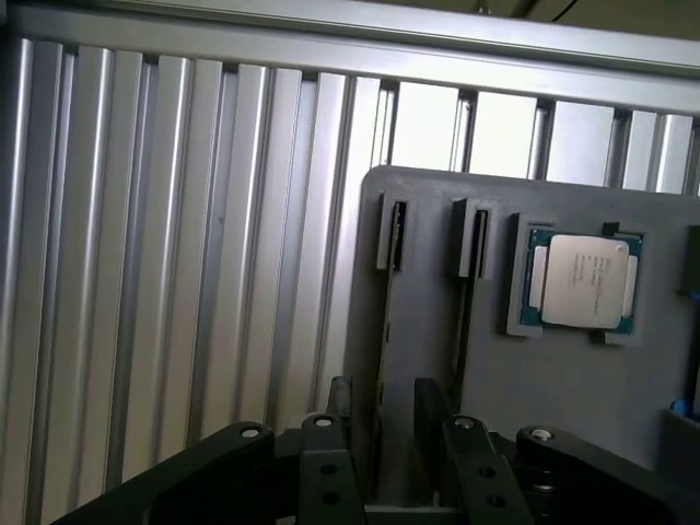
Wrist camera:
### From this vantage point, how far off is the point at column 382, row 383? Reply in plain English.
The point at column 382, row 383 has a depth from the camera of 0.205 m.

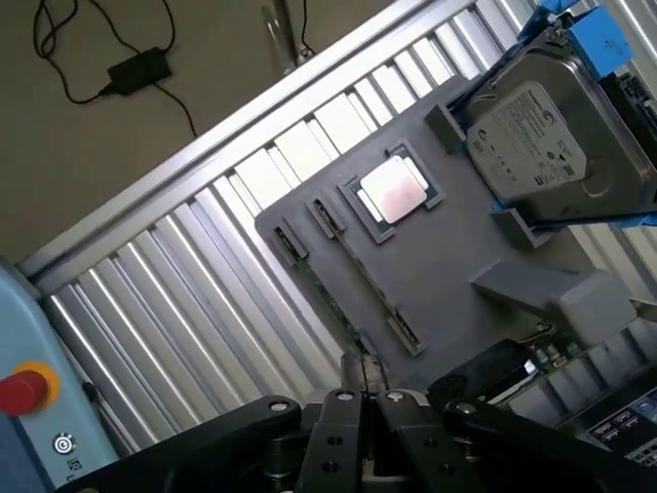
### From this vantage point, how far off is the point at column 386, row 271? Reply in plain English.
The point at column 386, row 271 has a depth from the camera of 0.326 m.

